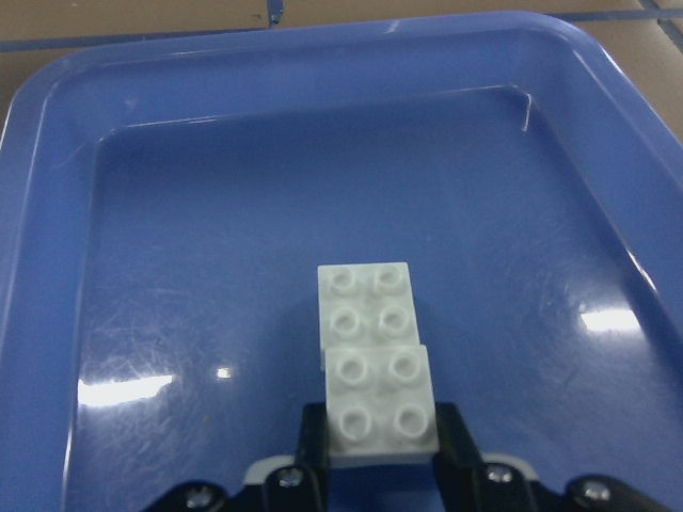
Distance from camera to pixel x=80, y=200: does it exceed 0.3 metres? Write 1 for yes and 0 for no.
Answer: 0
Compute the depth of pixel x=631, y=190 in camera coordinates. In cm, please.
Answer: 20.4 centimetres.
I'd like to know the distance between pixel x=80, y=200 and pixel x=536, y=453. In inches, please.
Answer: 7.9 inches.
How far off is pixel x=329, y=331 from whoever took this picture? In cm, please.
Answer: 15.8 centimetres.
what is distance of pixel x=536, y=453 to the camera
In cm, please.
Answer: 15.7 centimetres.
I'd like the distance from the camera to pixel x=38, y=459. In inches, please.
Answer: 5.9 inches.
